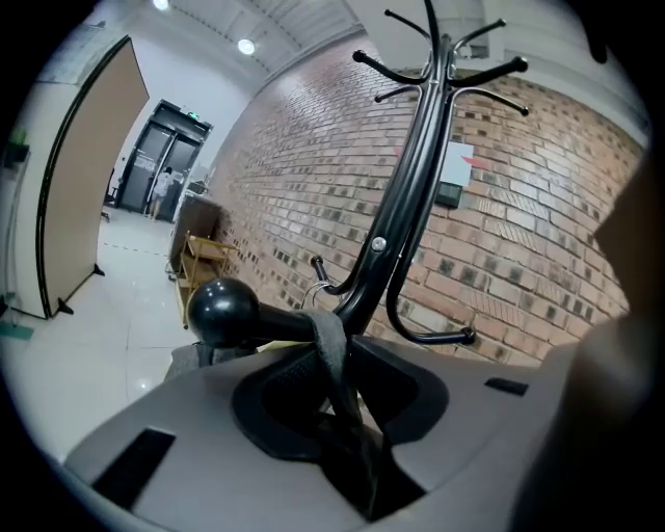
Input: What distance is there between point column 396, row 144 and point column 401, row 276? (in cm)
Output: 69.2 cm
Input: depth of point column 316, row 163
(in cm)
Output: 78.6 cm
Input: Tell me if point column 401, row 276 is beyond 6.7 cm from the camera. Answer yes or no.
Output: yes
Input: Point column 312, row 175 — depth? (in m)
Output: 0.786 m
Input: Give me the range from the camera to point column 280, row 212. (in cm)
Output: 88.4 cm
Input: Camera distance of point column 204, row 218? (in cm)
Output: 129.0 cm
